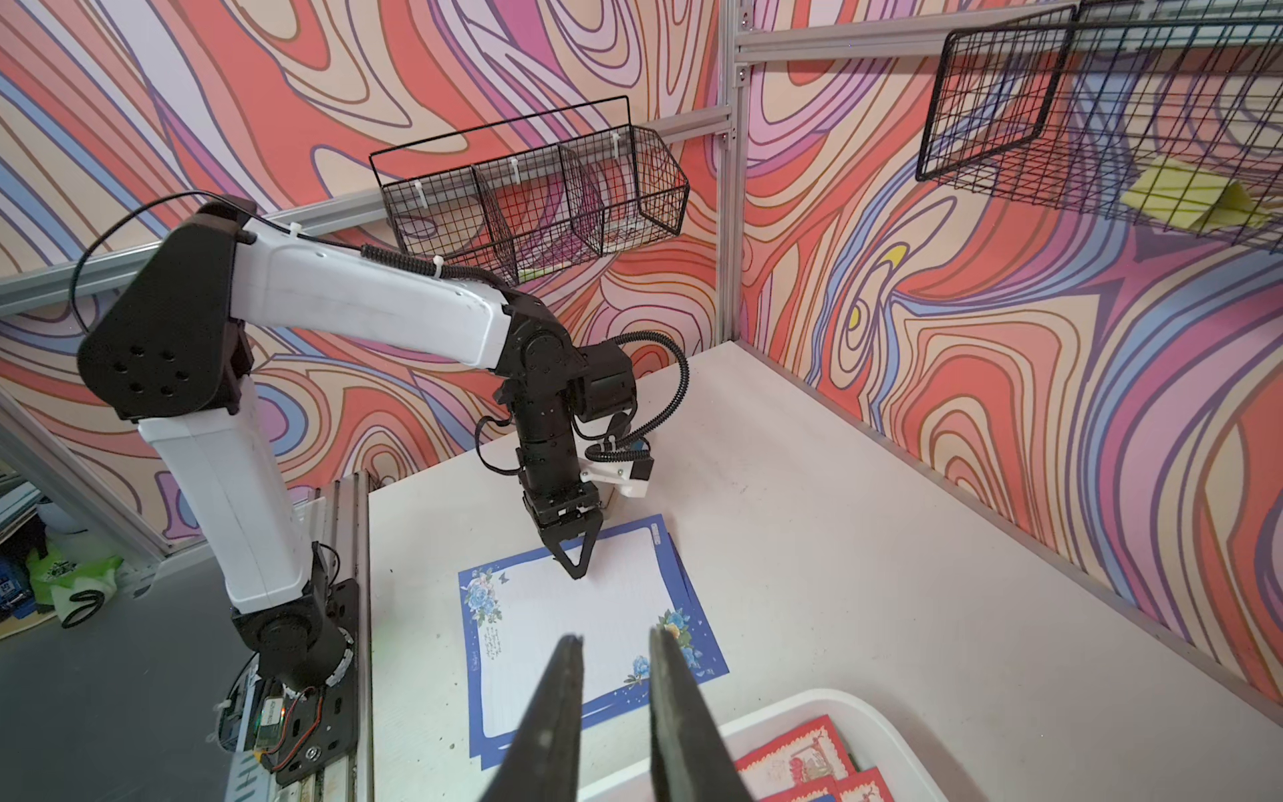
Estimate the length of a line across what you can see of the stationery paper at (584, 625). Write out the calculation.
Actual span ≈ 26.0 cm
Edges: (467, 672), (690, 583)
Apparent span = √((690 - 467)² + (672 - 583)²) = 240 px
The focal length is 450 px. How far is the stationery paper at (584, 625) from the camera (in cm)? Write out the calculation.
Distance = focal length · actual span / apparent span = 450 · 26.0 / 240 = 48.8 cm
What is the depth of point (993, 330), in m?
0.517
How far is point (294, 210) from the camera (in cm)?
54.4
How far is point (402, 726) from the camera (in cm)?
45.0
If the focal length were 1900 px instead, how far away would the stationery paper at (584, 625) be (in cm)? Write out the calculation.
Distance = focal length · actual span / apparent span = 1900 · 26.0 / 240 = 205.8 cm
